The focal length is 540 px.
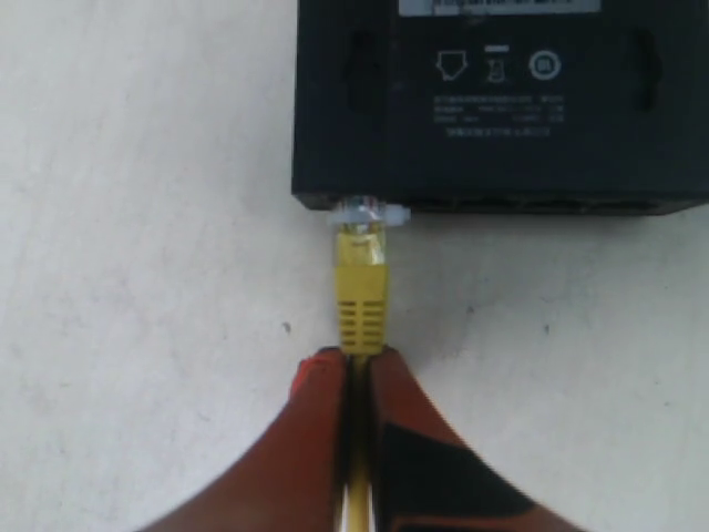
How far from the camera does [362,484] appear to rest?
104mm

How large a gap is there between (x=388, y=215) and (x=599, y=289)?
0.192ft

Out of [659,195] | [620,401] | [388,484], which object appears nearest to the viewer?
[388,484]

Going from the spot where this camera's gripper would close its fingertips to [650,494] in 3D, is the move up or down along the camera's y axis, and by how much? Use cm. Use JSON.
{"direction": "down", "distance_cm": 2.8}

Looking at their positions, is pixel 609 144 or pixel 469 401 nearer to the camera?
pixel 609 144

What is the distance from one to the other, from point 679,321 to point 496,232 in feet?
0.154

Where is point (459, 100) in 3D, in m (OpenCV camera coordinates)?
(0.020, -0.027, 0.105)

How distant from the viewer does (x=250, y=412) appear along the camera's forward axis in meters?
0.137

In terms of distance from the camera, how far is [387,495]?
6.6 cm

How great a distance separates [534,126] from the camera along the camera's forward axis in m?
0.105

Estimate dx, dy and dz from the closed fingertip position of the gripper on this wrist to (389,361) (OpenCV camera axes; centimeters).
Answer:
(0.5, -0.8, -1.3)

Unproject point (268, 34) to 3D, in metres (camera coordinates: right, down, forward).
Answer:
(-0.021, -0.052, 0.138)

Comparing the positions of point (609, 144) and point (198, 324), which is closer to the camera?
point (609, 144)

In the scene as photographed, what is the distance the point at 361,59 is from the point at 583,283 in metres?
0.074

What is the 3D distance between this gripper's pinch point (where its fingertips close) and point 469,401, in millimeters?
30

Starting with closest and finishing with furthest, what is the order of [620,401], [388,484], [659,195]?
[388,484], [659,195], [620,401]

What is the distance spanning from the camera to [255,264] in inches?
5.40

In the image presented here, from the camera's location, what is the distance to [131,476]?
0.455ft

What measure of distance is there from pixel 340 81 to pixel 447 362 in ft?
0.233

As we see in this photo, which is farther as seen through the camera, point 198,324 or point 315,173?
point 198,324

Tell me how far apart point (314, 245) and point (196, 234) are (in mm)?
30

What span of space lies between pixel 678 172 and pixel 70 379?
14.6 centimetres

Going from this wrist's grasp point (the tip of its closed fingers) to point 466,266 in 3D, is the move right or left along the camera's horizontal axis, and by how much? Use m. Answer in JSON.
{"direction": "right", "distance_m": 0.026}

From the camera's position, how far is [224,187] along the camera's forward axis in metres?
0.138

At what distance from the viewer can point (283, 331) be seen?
0.447 feet

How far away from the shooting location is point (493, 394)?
132 millimetres

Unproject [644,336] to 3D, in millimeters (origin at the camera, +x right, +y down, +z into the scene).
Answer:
(69, 22, 130)
